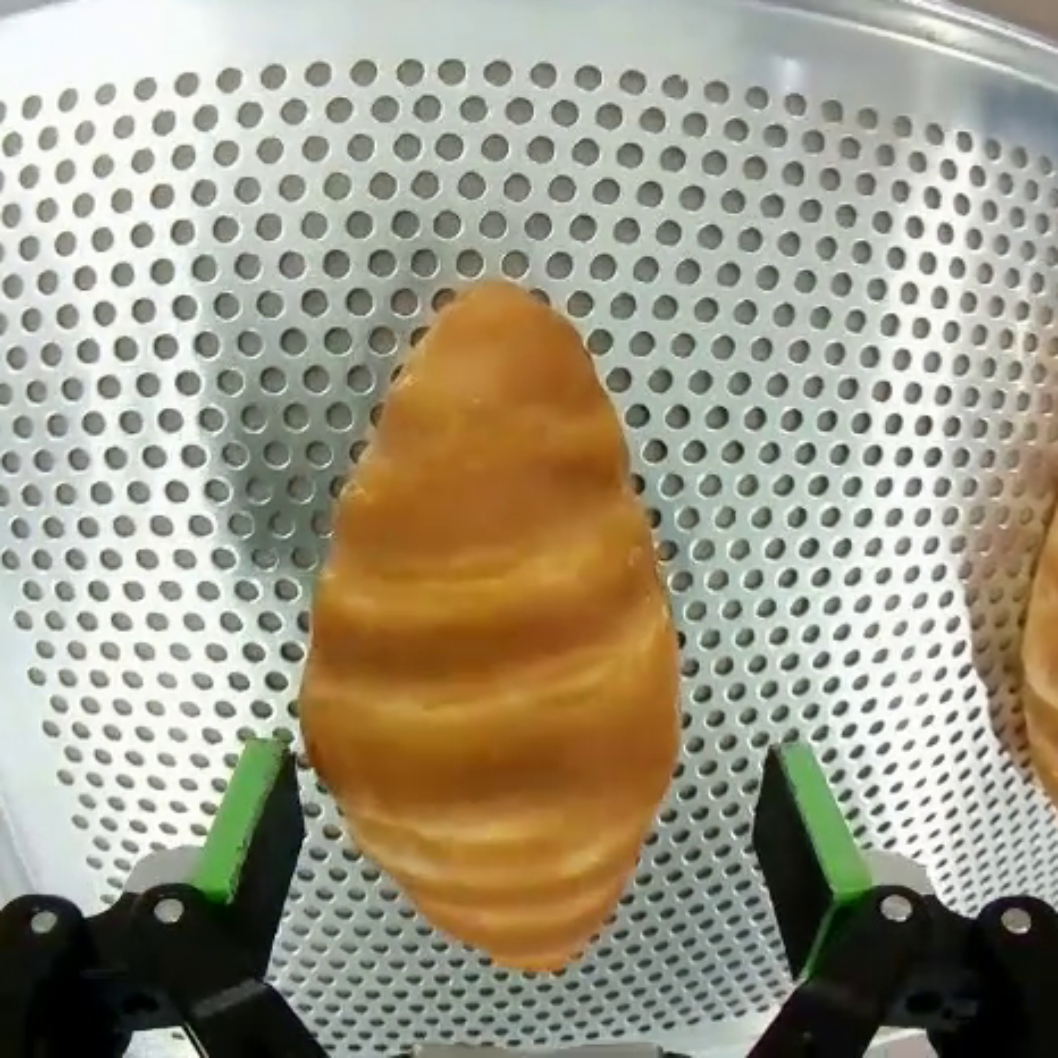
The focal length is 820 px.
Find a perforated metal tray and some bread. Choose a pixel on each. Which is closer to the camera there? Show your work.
Perforated metal tray: at (857, 234), depth ~ 14.7 cm
Bread: at (489, 700), depth ~ 12.4 cm
Compare the depths: 12.4 < 14.7
Closer: bread
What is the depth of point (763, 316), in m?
0.15
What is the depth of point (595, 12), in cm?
12.8
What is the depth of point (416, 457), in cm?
12.5
